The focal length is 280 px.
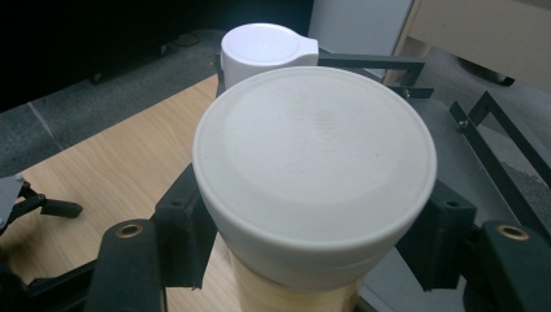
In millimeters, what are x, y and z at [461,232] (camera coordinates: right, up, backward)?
(45, -18, -67)

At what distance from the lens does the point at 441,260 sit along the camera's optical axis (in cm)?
7.0

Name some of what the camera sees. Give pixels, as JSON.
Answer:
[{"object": "jar", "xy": [311, 163]}]

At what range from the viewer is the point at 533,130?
139.2cm

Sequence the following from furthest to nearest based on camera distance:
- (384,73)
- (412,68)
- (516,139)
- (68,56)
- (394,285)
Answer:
(384,73) > (68,56) > (412,68) > (516,139) > (394,285)

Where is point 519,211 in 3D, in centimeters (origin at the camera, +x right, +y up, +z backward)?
(22.1, -4.9, -25.3)

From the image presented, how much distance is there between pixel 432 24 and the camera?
133.3 cm

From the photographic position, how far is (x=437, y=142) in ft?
1.035

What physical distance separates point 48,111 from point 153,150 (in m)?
1.289

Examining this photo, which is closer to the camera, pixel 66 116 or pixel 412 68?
pixel 412 68

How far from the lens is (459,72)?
1732 mm

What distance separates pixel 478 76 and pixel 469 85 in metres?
0.138

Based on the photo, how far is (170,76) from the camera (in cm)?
158.6

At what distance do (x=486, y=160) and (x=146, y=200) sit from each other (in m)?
0.407

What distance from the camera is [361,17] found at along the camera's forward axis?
1.406 meters

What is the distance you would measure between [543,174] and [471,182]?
0.056 metres

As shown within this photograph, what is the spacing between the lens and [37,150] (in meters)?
1.190

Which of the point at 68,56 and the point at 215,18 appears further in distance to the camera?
the point at 215,18
